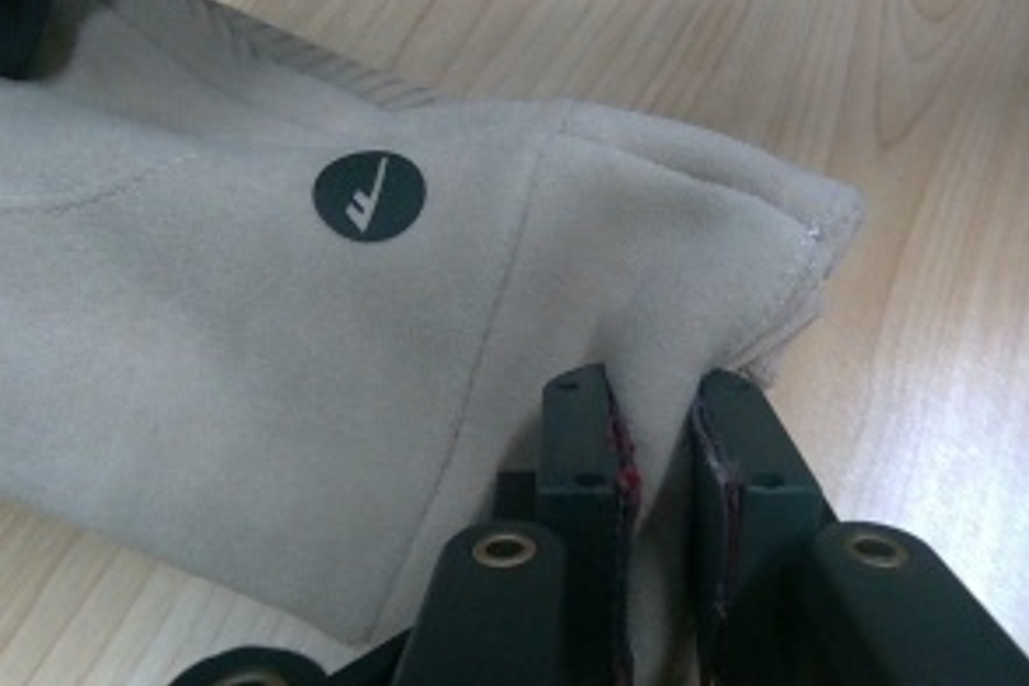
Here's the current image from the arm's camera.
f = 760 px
Q: Not the length, the width: how wide is the round black logo at (x=369, y=183)? In mm, please. Number only.
A: 19
Q: From where this photo was taken, how far away is the round black logo at (x=369, y=183)? In mm, please. Number only.
A: 132
